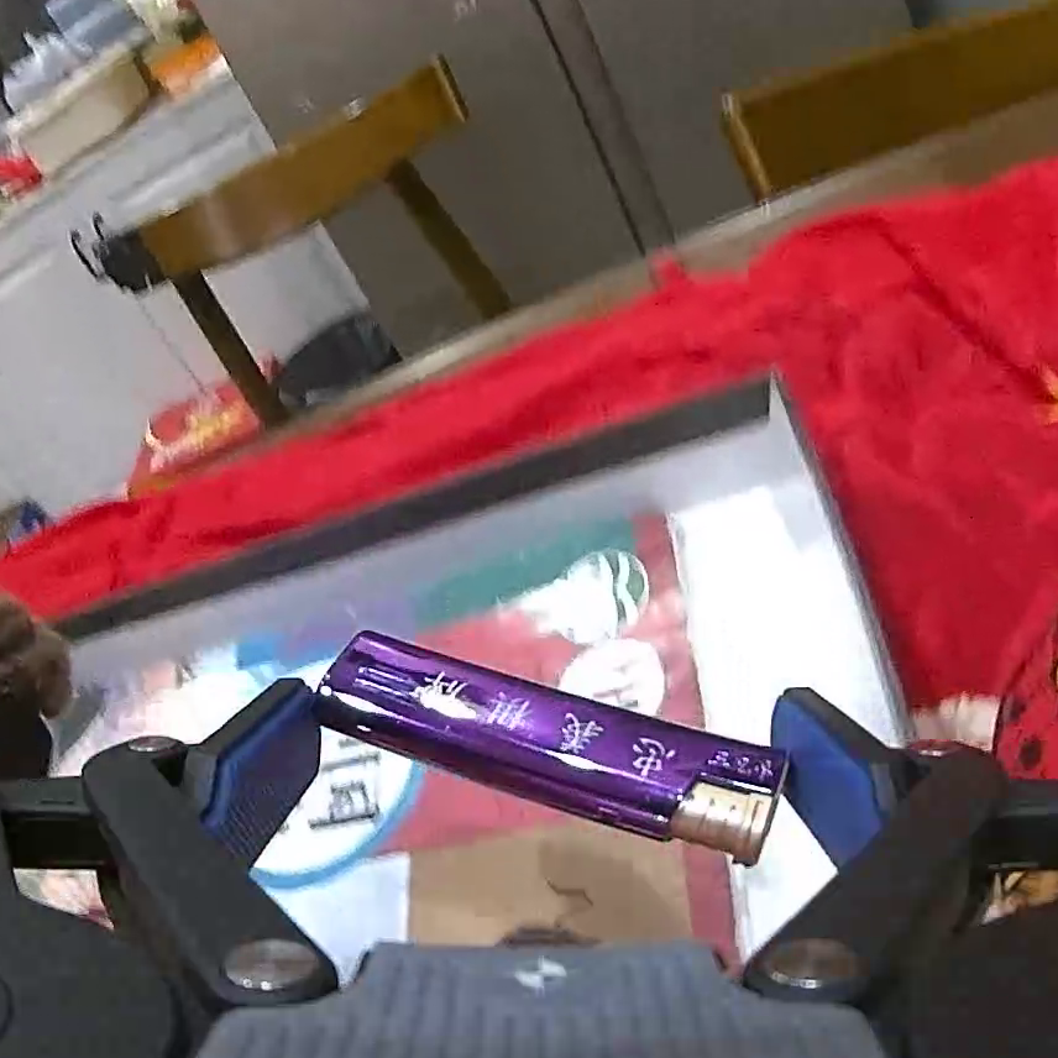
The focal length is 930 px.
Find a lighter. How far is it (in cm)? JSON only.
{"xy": [666, 781], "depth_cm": 12.5}
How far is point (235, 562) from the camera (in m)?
0.301
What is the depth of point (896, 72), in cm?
48.7
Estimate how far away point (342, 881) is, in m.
0.232
